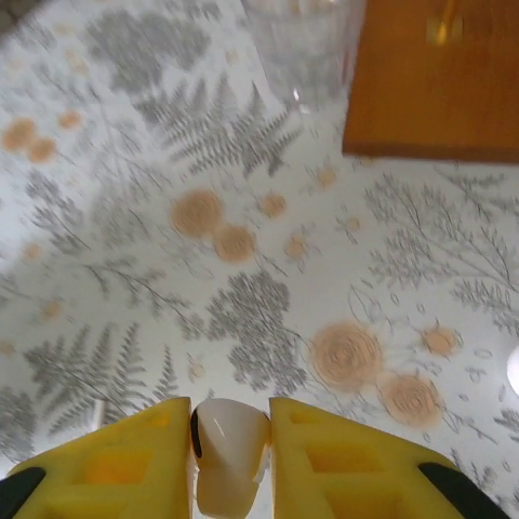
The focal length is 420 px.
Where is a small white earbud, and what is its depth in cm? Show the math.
Location: (229, 448)
Opposite edges: (197, 458), (263, 458)
Apparent size = 263 - 197 = 66 px
Physical size ~ 1.3 cm
Depth = focal length * physical size / apparent size = 420 * 1.3 / 66 = 8.3 cm
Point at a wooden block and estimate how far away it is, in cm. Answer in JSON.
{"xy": [443, 76], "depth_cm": 29.5}
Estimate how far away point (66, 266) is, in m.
0.33
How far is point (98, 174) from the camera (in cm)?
36.0
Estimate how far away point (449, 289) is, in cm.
25.3
